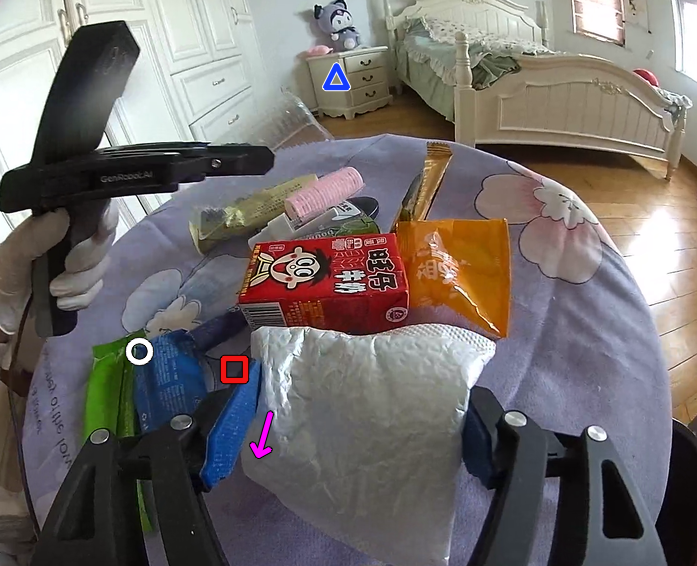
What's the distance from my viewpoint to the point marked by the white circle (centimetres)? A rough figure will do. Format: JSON {"result_cm": 16}
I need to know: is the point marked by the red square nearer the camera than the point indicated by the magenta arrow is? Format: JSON {"result": false}
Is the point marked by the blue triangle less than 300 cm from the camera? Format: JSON {"result": true}
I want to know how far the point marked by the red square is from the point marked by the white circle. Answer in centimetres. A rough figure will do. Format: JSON {"result_cm": 7}
